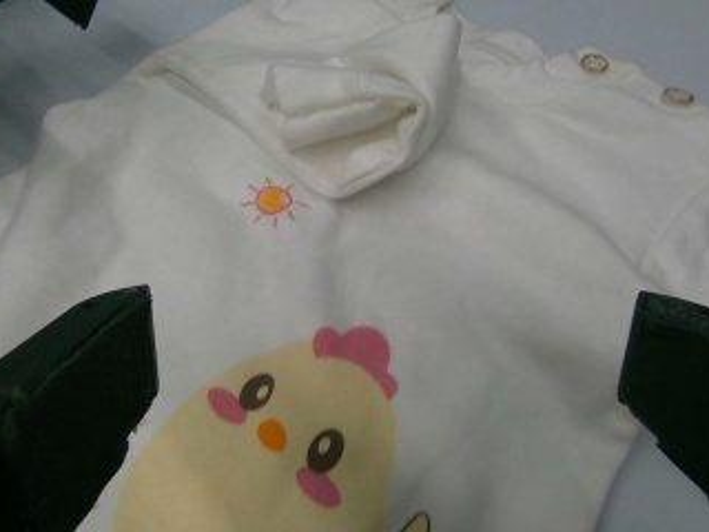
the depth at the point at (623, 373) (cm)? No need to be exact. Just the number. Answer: 9
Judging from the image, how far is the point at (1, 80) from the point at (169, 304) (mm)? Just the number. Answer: 193
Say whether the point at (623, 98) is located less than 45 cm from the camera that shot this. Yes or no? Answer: Yes
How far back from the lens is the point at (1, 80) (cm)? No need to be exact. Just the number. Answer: 26
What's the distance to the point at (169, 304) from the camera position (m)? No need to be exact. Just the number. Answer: 0.17
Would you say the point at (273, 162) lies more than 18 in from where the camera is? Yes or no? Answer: No
